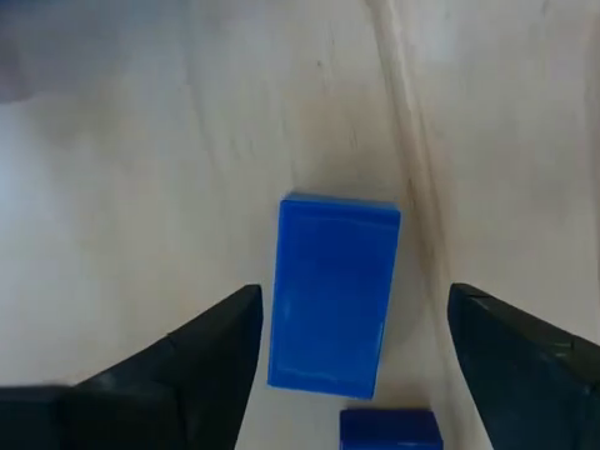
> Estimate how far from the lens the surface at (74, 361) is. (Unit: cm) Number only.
15.2
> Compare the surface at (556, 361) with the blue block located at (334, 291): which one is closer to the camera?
surface at (556, 361)
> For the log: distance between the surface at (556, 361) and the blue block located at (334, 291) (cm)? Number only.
6.0
